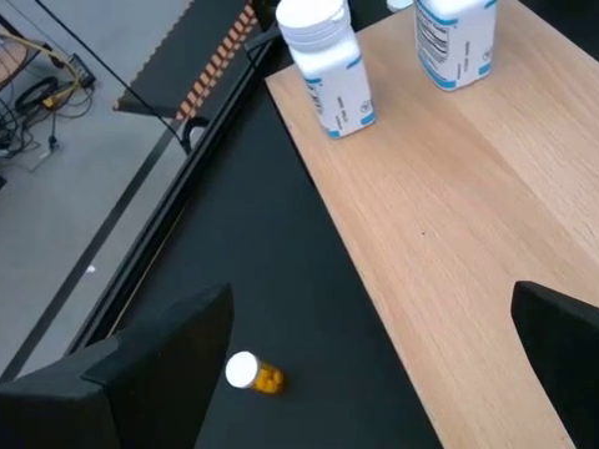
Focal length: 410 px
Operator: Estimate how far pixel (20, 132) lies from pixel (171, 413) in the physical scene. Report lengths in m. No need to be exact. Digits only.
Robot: 2.91
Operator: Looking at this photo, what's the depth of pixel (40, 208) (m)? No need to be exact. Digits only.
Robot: 2.07
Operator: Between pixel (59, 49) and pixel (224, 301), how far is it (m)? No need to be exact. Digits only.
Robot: 3.12
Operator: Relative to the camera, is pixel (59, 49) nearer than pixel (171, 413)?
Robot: no
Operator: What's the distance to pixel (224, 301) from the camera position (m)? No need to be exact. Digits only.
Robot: 0.10
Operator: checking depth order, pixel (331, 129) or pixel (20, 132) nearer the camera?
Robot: pixel (331, 129)
